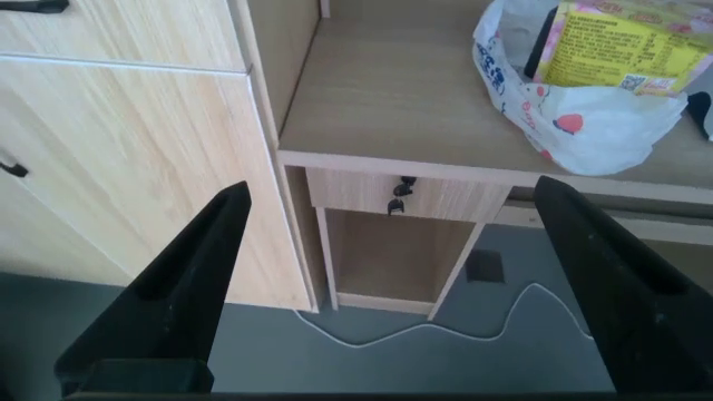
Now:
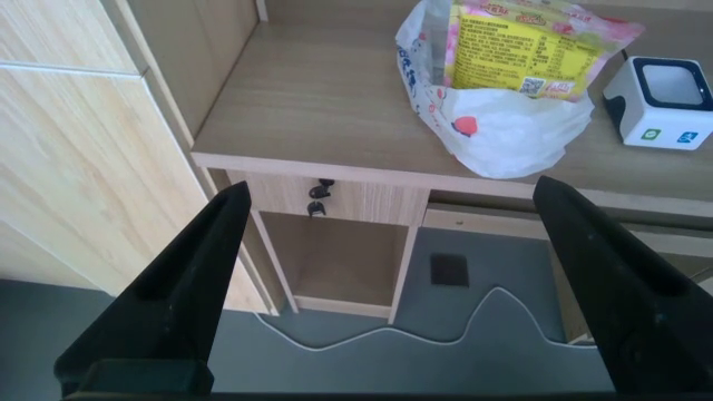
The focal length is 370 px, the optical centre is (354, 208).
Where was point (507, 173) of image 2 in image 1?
[603, 170]
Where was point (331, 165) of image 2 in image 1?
[419, 163]
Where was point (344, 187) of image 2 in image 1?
[424, 185]
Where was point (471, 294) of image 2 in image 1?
[508, 290]
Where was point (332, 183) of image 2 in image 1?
[414, 180]
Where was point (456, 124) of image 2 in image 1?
[558, 121]
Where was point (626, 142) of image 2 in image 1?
[710, 138]
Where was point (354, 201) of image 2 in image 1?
[431, 198]
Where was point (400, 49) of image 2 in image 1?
[480, 47]
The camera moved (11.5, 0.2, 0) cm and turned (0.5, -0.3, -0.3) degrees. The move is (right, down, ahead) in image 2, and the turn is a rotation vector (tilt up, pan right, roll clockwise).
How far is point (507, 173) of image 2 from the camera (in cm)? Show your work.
Match in image 1: (603, 170)
Lens distortion: small
With the camera's turn undone = (603, 170) rotated by (-0.5, 0.3, 0.3) degrees = (606, 174)
Disparity in x = 606 - 507 = 99 px
Pixels from centre = 606 - 354 = 252 px
Depth = (focal length * move right - pixels from centre * move ahead) / disparity = (370 * 11.5 - 252 * 0) / 99 = (4255 - 0) / 99 = 4255 / 99 = 43.0 cm
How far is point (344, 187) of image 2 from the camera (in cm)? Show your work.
Match in image 1: (424, 185)
Lens distortion: small
With the camera's turn undone = (424, 185) rotated by (-0.5, 0.3, 0.3) degrees = (426, 189)
Disparity in x = 426 - 344 = 82 px
Pixels from centre = 426 - 354 = 72 px
Depth = (focal length * move right - pixels from centre * move ahead) / disparity = (370 * 11.5 - 72 * 0) / 82 = (4255 - 0) / 82 = 4255 / 82 = 51.9 cm
